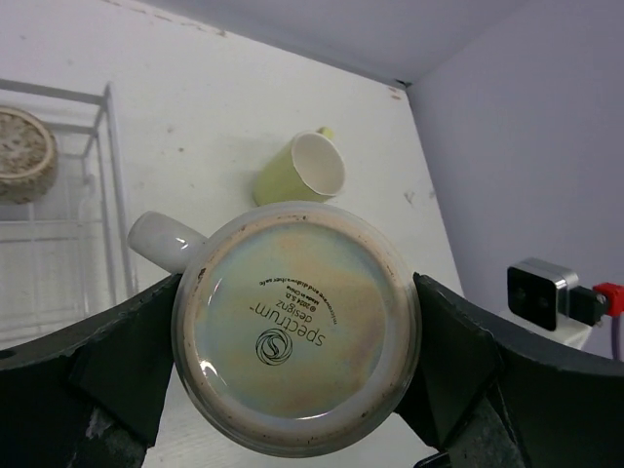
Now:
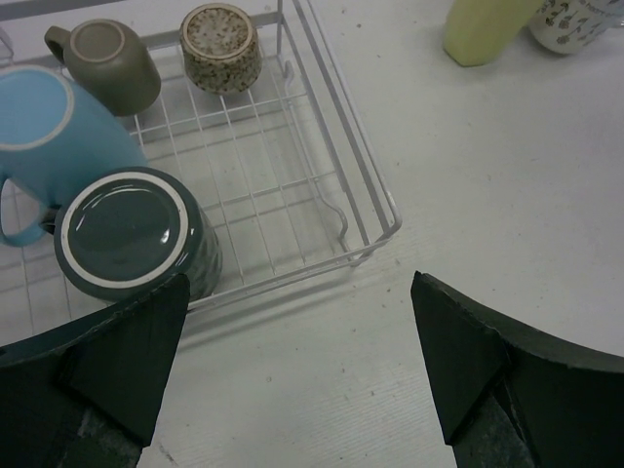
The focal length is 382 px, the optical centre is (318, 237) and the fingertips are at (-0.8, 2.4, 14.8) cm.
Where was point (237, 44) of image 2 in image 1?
[27, 163]
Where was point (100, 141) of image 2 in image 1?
out of view
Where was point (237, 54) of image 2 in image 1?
[24, 176]
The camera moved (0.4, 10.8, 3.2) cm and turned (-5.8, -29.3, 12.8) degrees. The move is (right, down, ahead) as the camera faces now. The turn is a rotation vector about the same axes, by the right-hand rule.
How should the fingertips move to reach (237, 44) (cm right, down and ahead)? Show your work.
Match in image 1: (27, 163)
Lens distortion: small
Without the rotation = (27, 163) rotated by (5.8, 29.3, -12.8) degrees = (250, 176)
Shift in y = 176 - 44 = 132 px
Pixels from centre = 176 - 237 = -61 px
Depth = (focal length * move down - pixels from centre * move ahead) / shift = (382 * 10.8 - (-61) * 3.2) / 132 = (4125.6 - (-195.2)) / 132 = 4320.8 / 132 = 32.7 cm
Right of the camera ≈ -7.0 cm
Down from the camera ≈ -16.7 cm
From the fingertips = (right, down, depth) - fingertips = (-7.0, -16.7, 32.7) - (-0.8, 2.4, 14.8) = (-6.2, -19.1, 17.9) cm
Is that point where the fingertips would close? no
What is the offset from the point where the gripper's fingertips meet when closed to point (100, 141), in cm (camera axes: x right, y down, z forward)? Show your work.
Match in image 1: out of view, so can't triangulate
Depth ≈ 24.2 cm
Right of the camera ≈ -14.0 cm
Down from the camera ≈ -6.1 cm
From the fingertips = (right, down, depth) - fingertips = (-14.0, -6.1, 24.2) - (-0.8, 2.4, 14.8) = (-13.2, -8.5, 9.4) cm
Is that point where the fingertips would close? no
